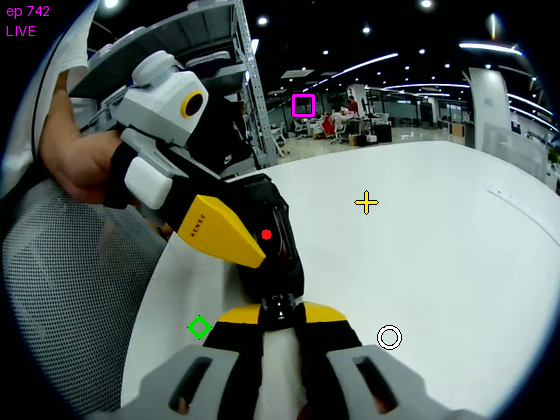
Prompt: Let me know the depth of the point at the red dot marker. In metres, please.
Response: 0.119m

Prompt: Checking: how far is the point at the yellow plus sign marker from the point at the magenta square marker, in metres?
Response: 6.363m

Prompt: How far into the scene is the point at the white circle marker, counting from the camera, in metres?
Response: 0.087m

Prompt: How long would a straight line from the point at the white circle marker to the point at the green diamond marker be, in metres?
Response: 0.142m

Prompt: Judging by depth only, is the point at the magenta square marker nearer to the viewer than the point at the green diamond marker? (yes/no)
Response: No

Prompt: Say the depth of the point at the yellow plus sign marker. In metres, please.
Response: 0.242m

